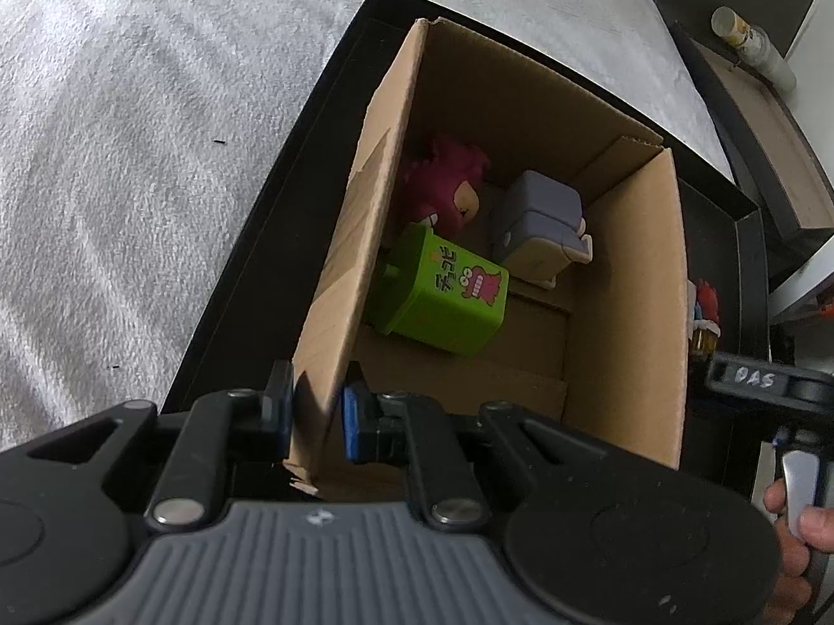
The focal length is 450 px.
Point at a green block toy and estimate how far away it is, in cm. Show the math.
Location: (443, 296)
Opposite edges: (413, 341), (469, 250)
Apparent size = √((469 − 413)² + (341 − 250)²) = 107 px
Actual size ≈ 4.6 cm
Depth = focal length × actual size ÷ apparent size = 450 × 4.6 ÷ 107 = 19.3 cm
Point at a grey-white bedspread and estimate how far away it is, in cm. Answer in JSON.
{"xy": [38, 120], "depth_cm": 20.5}
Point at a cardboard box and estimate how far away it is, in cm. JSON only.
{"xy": [625, 293], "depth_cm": 20.2}
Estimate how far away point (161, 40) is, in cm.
24.7
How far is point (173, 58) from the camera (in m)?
0.24
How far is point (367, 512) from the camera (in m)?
0.06
